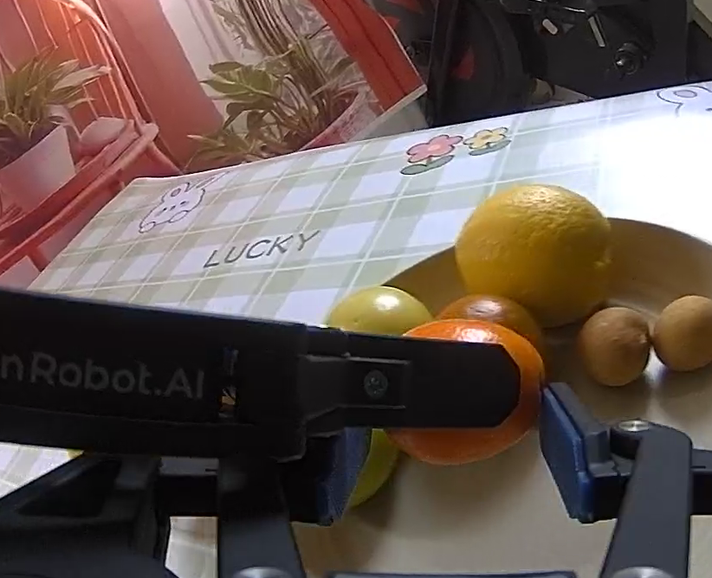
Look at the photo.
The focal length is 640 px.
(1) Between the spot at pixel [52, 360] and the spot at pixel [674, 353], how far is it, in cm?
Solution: 18.7 centimetres.
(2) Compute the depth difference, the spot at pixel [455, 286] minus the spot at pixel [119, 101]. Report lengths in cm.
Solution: -68.9 centimetres.
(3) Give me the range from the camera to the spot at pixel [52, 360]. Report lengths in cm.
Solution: 7.2 centimetres.
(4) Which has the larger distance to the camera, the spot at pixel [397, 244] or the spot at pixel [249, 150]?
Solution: The spot at pixel [249, 150].
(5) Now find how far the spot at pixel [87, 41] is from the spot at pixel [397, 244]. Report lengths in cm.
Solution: 79.0 centimetres.
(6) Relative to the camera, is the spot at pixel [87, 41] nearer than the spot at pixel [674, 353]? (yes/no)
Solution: No.
